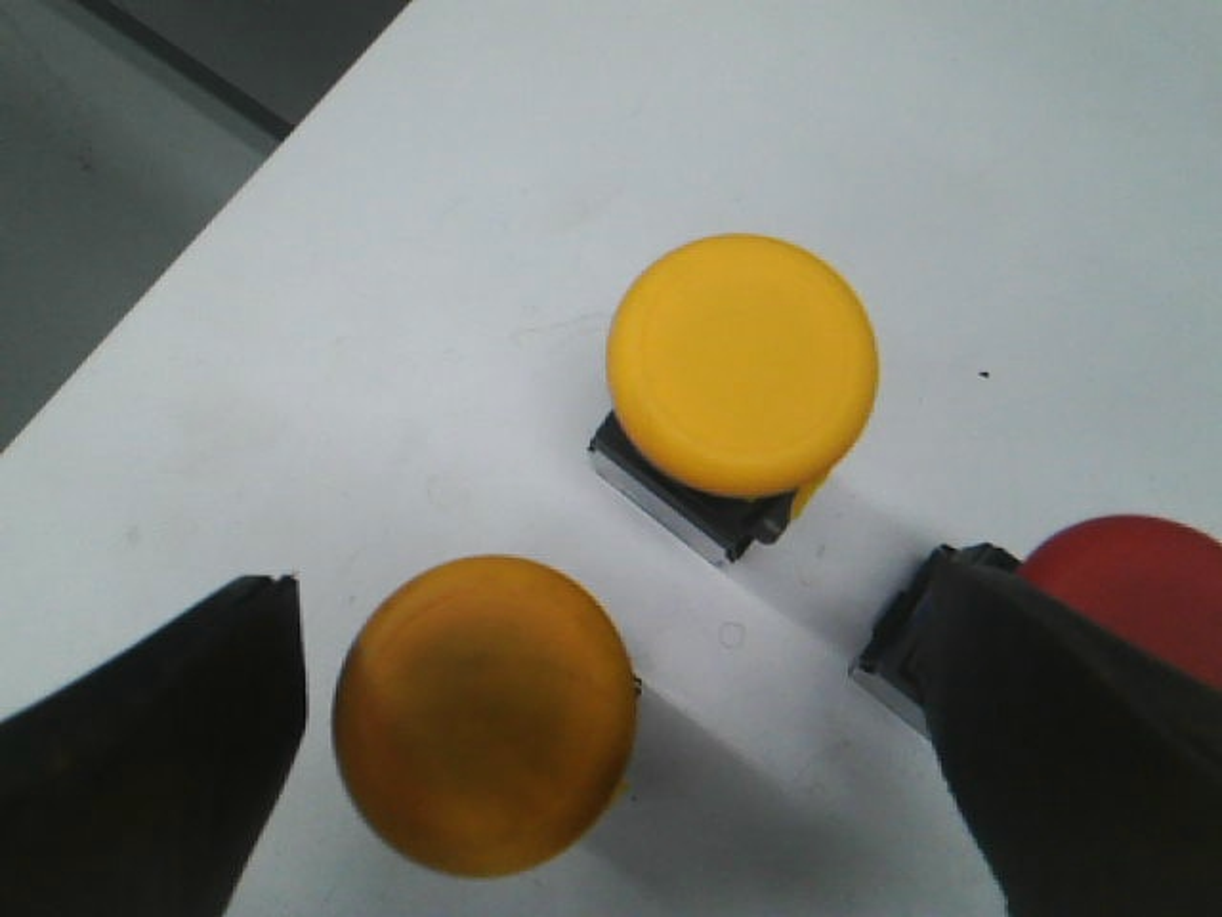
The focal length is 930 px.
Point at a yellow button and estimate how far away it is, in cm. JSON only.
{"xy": [739, 344], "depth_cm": 13.0}
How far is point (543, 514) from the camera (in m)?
0.200
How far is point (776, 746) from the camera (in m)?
0.187
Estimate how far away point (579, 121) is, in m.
0.227
